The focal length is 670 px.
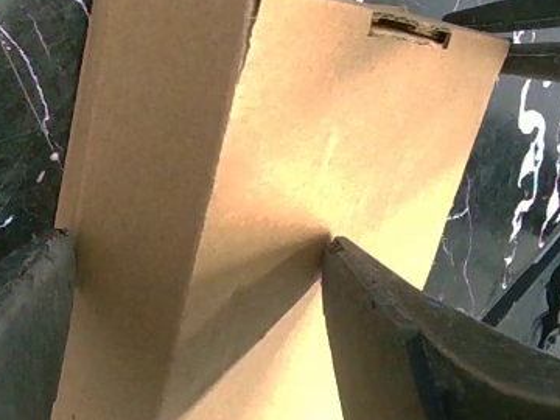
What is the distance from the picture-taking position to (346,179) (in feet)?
0.466

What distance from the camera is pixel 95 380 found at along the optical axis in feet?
0.449

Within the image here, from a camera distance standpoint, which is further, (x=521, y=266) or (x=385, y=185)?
(x=521, y=266)

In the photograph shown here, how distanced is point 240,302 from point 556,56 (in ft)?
0.325

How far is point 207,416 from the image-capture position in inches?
5.50

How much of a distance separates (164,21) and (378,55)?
4.3 cm

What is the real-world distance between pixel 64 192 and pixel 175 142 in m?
0.046

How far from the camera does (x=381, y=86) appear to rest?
5.40 inches

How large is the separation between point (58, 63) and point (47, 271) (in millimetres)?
47

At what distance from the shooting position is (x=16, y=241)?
0.487 ft

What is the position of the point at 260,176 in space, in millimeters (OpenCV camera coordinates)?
(-4, -6, 120)

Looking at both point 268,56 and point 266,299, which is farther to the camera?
point 266,299

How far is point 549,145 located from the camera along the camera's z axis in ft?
1.179

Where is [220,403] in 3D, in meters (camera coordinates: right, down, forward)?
(-0.013, 0.040, 0.141)

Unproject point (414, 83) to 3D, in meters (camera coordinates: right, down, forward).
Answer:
(0.028, -0.027, 0.146)

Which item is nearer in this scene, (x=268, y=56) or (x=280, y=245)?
(x=268, y=56)

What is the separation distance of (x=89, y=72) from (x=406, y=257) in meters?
0.095

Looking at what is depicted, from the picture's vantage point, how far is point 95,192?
0.434 ft

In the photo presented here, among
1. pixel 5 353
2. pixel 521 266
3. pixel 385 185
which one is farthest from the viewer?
pixel 521 266

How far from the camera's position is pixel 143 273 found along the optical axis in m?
0.125

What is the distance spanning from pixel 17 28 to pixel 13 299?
0.059 m

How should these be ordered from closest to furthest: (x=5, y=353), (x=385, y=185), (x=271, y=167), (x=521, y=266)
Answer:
(x=5, y=353) → (x=271, y=167) → (x=385, y=185) → (x=521, y=266)

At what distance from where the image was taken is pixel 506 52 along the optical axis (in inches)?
6.89
